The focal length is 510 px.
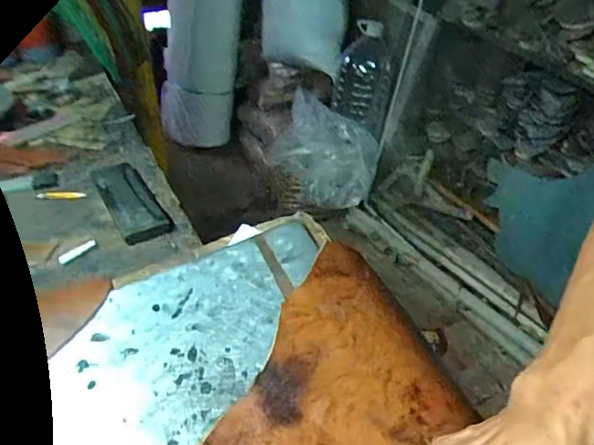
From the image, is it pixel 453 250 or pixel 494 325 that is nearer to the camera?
pixel 494 325

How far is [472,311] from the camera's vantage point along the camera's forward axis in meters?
1.56

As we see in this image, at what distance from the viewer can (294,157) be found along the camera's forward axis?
184.1 cm

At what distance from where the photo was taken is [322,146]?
168.6cm

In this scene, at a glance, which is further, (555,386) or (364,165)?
(364,165)

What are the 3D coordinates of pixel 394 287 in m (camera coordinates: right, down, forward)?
(0.319, 0.213, 1.669)

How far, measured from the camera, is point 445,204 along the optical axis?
1.72 m

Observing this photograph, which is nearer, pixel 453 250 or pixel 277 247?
pixel 277 247

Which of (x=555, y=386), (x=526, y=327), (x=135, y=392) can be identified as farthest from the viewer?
(x=526, y=327)

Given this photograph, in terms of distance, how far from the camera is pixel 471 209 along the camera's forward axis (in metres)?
1.71

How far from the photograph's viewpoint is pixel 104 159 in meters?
0.69

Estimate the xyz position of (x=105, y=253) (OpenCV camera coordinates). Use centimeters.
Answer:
(-20.8, 3.3, 55.6)

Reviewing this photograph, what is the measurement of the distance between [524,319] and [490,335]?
0.11 metres

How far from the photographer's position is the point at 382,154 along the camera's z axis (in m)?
1.76

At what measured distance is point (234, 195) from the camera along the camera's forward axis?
6.553 feet

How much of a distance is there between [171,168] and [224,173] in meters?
0.20

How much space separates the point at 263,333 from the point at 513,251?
1.40 meters

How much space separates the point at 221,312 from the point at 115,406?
0.372 feet

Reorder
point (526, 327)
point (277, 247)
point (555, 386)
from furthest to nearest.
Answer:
point (526, 327)
point (277, 247)
point (555, 386)

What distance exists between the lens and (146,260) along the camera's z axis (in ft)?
1.78

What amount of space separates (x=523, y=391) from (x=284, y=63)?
5.689 ft

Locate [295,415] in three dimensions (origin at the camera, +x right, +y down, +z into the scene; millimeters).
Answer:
(-1, 145, 384)

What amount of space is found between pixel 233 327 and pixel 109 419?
0.12 metres
